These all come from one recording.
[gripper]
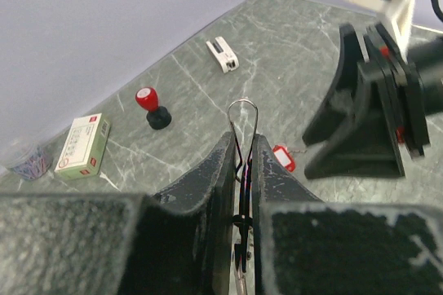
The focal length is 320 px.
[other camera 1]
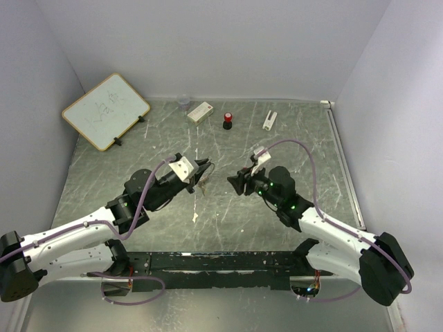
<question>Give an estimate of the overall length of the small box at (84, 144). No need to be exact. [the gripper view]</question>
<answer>12 cm</answer>
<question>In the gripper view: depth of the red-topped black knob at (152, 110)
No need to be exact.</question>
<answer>55 cm</answer>
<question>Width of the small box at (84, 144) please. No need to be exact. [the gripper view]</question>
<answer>7 cm</answer>
